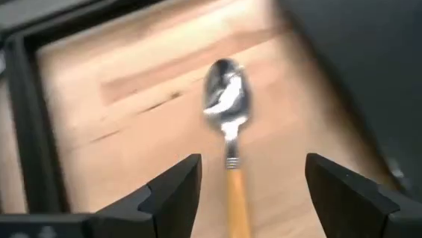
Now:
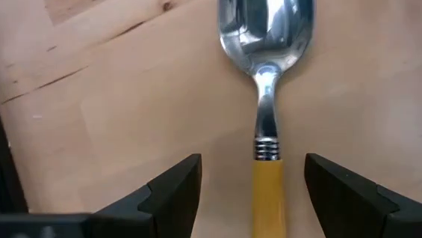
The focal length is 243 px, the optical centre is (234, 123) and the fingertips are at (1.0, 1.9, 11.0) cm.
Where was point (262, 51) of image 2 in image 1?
[227, 115]
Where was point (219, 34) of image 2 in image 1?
[204, 109]
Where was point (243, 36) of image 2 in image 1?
[217, 108]
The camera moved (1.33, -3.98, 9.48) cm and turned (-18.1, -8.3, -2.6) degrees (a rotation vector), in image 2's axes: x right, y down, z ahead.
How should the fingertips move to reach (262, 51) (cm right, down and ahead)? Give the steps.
In image 1: (227, 115)
Lens distortion: small, but the shift is too small to rely on once the turn is undone
Depth ≈ 10.5 cm
Right of the camera = (x - centre x) · depth / focal length = (262 - 234) · 10.5 / 243 = 1.2 cm
Down from the camera = (y - centre y) · depth / focal length = (51 - 123) · 10.5 / 243 = -3.1 cm
From the fingertips = (right, down, depth) - fingertips = (1.2, -3.1, 10.5) - (1.0, 1.9, 11.0) = (0.2, -5.0, -0.5) cm
If I closed now, would that point be between the fingertips? no
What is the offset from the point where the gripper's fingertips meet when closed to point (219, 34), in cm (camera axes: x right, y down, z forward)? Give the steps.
In image 1: (204, 109)
Lens distortion: small, but the shift is too small to rely on once the turn is undone
Depth ≈ 10.8 cm
Right of the camera = (x - centre x) · depth / focal length = (219 - 234) · 10.8 / 243 = -0.7 cm
Down from the camera = (y - centre y) · depth / focal length = (34 - 123) · 10.8 / 243 = -4.0 cm
From the fingertips = (right, down, depth) - fingertips = (-0.7, -4.0, 10.8) - (1.0, 1.9, 11.0) = (-1.7, -5.9, -0.2) cm
If I closed now, would that point be between the fingertips? no
